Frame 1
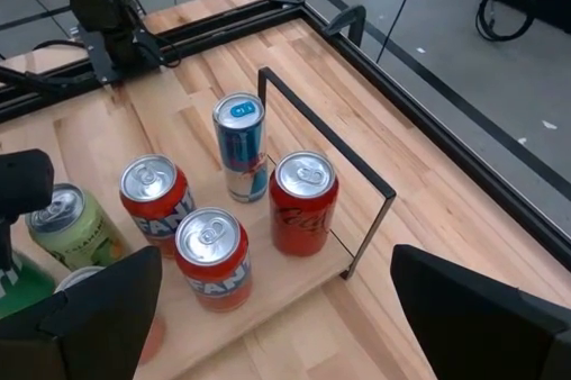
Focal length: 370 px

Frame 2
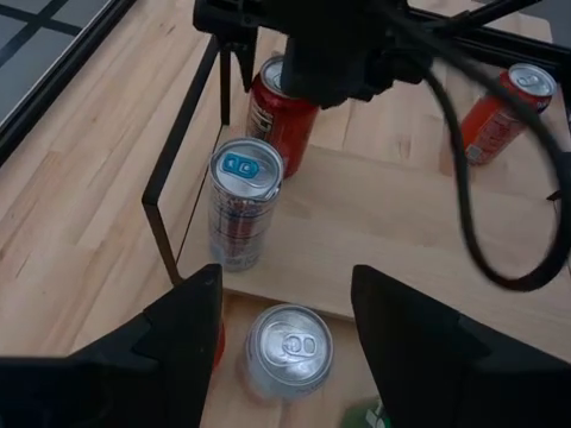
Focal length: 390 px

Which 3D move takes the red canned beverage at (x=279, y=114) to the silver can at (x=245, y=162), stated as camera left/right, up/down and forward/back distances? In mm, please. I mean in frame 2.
28 millimetres to the left / 50 millimetres down / 62 millimetres back
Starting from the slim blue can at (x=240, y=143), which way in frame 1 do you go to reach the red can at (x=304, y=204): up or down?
Down
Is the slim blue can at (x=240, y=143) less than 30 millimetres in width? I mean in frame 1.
No
